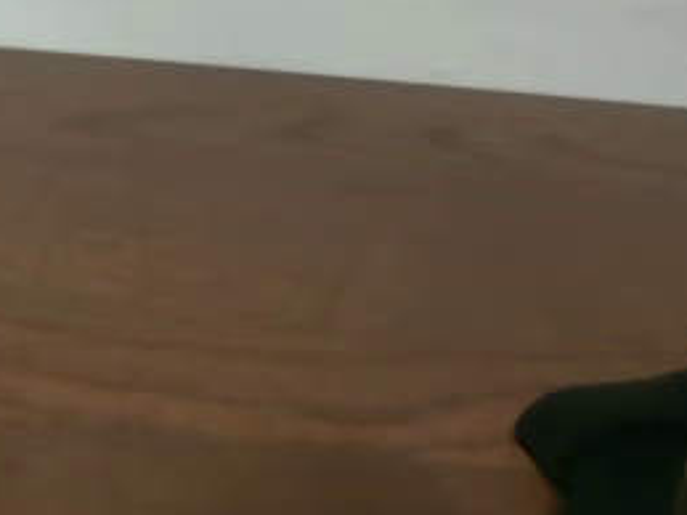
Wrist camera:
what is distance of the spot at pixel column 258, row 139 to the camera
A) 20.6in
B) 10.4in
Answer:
A)
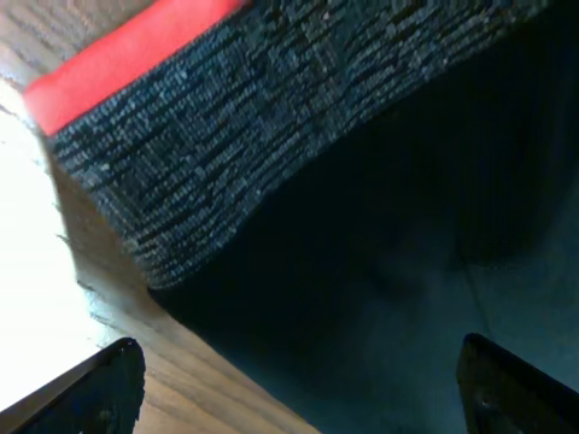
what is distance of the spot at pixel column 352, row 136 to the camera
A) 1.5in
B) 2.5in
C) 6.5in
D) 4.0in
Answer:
D)
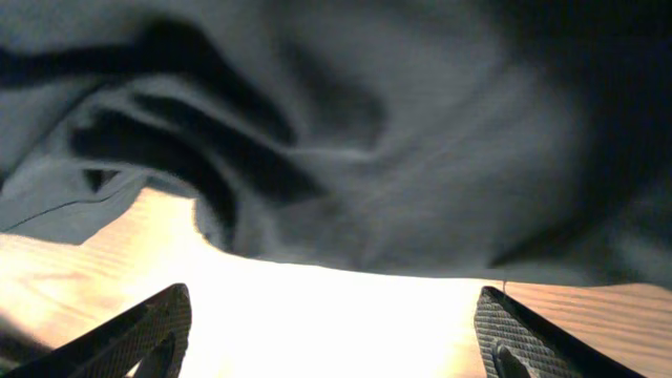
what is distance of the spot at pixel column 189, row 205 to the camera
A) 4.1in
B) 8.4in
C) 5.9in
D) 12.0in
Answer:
C)
